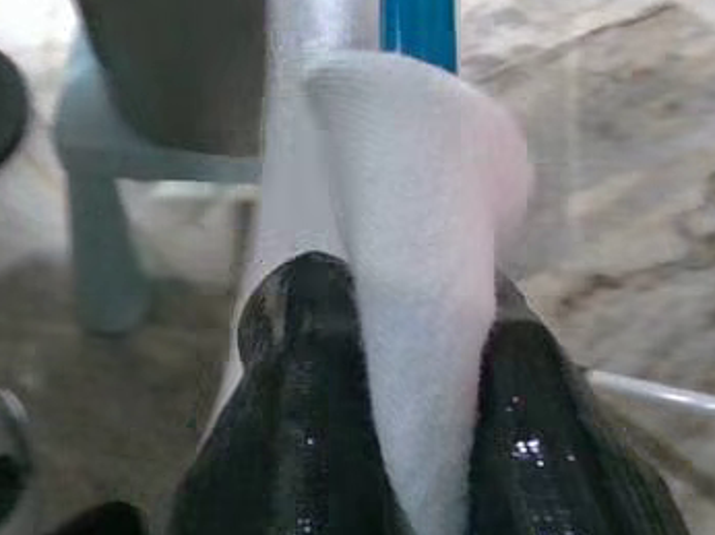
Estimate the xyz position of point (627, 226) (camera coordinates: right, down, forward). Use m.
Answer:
(0.348, -0.054, 1.092)

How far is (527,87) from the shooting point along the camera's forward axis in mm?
1222

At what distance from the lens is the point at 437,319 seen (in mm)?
67

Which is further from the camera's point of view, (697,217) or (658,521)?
(697,217)

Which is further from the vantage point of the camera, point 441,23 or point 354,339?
point 441,23

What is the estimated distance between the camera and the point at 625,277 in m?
1.045

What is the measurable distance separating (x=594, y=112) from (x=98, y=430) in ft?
2.634

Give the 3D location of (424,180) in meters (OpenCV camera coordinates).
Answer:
(0.006, -0.007, 0.071)

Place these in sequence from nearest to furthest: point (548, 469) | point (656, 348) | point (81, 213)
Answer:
point (548, 469), point (81, 213), point (656, 348)

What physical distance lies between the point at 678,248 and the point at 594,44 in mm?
388

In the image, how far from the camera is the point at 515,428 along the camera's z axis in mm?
62

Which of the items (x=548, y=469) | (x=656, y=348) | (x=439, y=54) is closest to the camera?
(x=548, y=469)

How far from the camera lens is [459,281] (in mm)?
69

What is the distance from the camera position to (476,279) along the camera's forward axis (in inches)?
2.75

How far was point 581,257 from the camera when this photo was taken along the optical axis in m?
1.057

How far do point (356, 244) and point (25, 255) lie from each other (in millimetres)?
986

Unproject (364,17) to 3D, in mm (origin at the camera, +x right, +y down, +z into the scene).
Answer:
(1, -32, 107)

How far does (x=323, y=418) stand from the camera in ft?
0.202

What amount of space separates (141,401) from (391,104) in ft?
2.837

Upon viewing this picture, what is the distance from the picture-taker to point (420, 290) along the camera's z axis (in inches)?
2.66

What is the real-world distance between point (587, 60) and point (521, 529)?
4.274 ft

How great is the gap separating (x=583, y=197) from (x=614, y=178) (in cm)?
5.9
